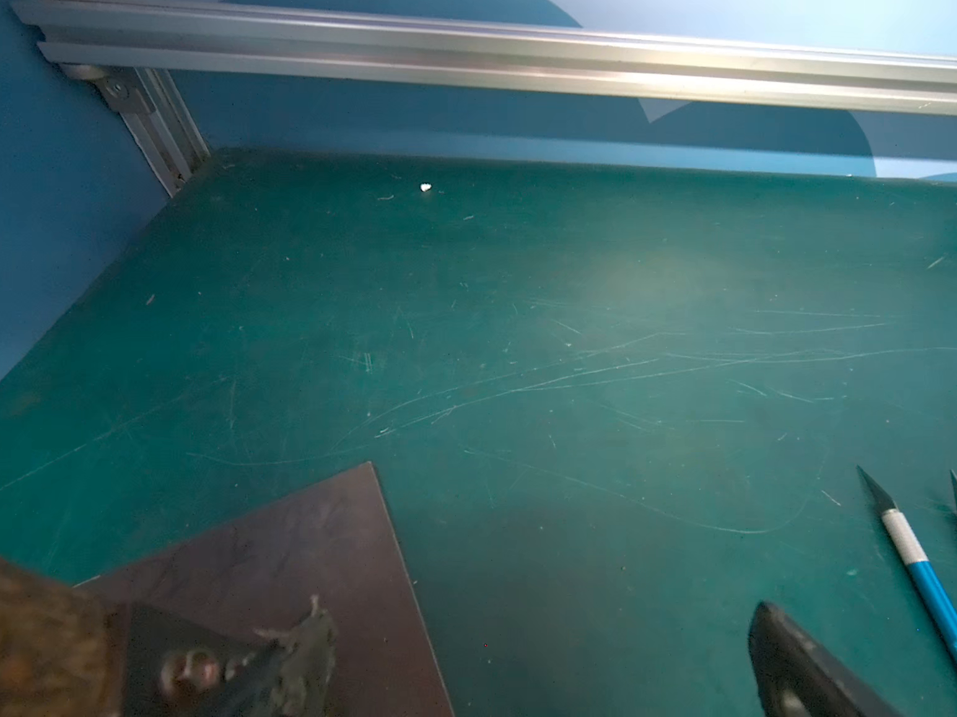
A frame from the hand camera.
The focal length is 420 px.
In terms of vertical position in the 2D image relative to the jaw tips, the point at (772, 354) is further up.
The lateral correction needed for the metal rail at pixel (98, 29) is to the left.
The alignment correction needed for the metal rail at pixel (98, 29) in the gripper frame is 10.5in left and 5.7in up.
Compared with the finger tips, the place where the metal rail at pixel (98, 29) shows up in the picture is higher.
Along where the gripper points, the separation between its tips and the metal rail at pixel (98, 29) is 9.9in.
